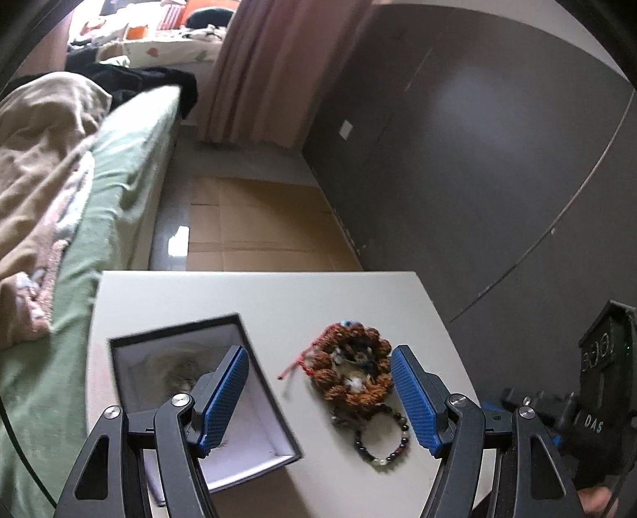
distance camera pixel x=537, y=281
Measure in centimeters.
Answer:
45.1 centimeters.
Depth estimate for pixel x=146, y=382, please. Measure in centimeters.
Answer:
15.5 centimeters.
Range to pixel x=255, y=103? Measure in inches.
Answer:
48.4 inches.
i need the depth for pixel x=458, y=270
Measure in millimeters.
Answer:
668 millimeters.
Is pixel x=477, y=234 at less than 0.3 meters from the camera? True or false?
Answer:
False.
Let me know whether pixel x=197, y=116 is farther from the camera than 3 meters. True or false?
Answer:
False.
